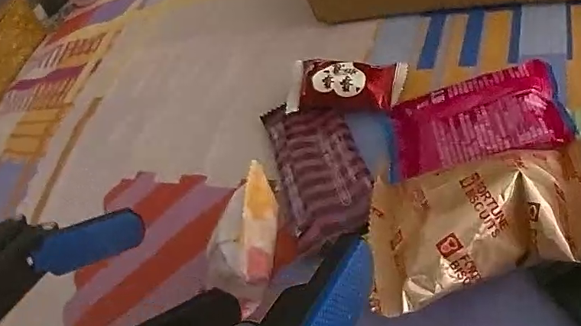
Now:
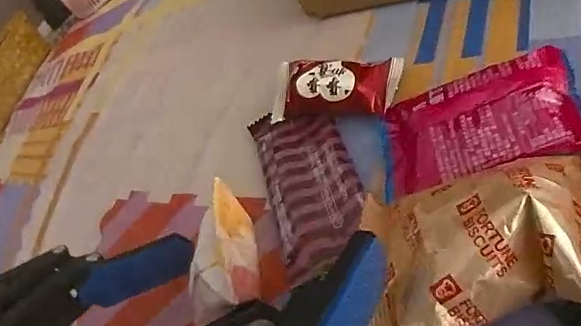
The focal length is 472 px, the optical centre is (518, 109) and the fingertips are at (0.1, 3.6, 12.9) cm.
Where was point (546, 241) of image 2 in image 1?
[532, 208]
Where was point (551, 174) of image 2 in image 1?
[536, 161]
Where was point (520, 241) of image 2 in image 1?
[512, 209]
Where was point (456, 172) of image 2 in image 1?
[454, 159]
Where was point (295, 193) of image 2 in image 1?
[307, 175]
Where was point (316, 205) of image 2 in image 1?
[327, 186]
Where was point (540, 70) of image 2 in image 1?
[528, 79]
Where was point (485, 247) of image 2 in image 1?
[483, 211]
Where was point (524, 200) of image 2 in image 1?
[516, 175]
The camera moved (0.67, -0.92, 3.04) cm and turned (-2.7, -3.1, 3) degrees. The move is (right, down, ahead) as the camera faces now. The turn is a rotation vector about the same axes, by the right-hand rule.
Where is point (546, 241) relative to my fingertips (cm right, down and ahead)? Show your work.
Same point in image 1: (532, 208)
Lens distortion: small
With the camera's turn undone = (532, 208) rotated by (2.7, 3.1, -3) degrees = (562, 184)
Disparity in y = 184 - 241 = -57 px
Pixels from centre = 184 - 109 = 75 px
Depth = (focal length · move down - pixels from centre · move ahead) / disparity = (472 · (-0.92) - 75 · 3.04) / (-57) = (-434.24 - 228) / (-57) = -662.24 / (-57) = 11.6 cm
Right of the camera = (x - centre x) · depth / focal length = (546 - 518) · 11.6 / 472 = 0.7 cm
Down from the camera = (y - centre y) · depth / focal length = (241 - 109) · 11.6 / 472 = 3.2 cm
Offset = (right, down, depth) - fingertips = (0.7, 3.2, 11.6) - (0.1, 3.6, 12.9) = (0.6, -0.4, -1.3) cm
Between the fingers? yes
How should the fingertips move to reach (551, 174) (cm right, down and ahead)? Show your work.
Same point in image 1: (536, 161)
Lens distortion: small
With the camera's turn undone = (536, 161) rotated by (2.7, 3.1, -3) degrees = (564, 137)
Disparity in y = 137 - 174 = -37 px
Pixels from centre = 137 - 109 = 28 px
Depth = (focal length · move down - pixels from centre · move ahead) / disparity = (472 · (-0.92) - 28 · 3.04) / (-37) = (-434.24 - 85.12) / (-37) = -519.36 / (-37) = 14.0 cm
Right of the camera = (x - centre x) · depth / focal length = (551 - 518) · 14.0 / 472 = 1.0 cm
Down from the camera = (y - centre y) · depth / focal length = (174 - 109) · 14.0 / 472 = 1.9 cm
Offset = (right, down, depth) - fingertips = (1.0, 1.9, 14.0) - (0.1, 3.6, 12.9) = (0.9, -1.7, 1.1) cm
Between the fingers? maybe
